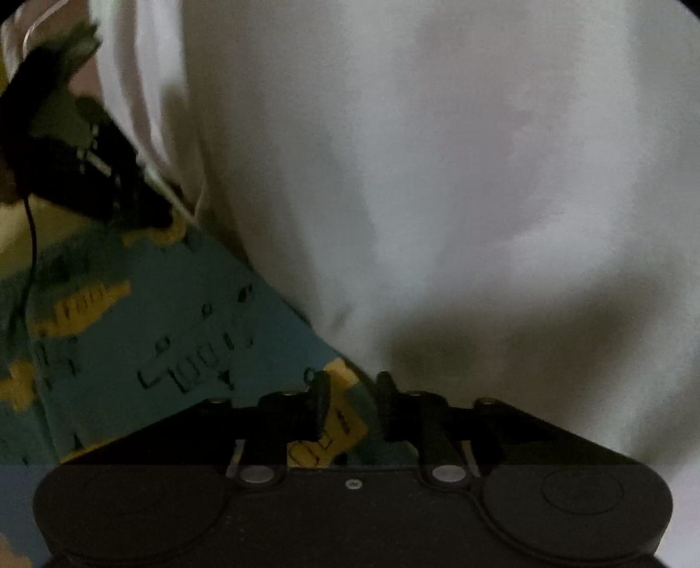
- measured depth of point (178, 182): 32.6 cm.
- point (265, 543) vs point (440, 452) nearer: Point (265, 543).
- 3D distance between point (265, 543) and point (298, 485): 1.4 cm.
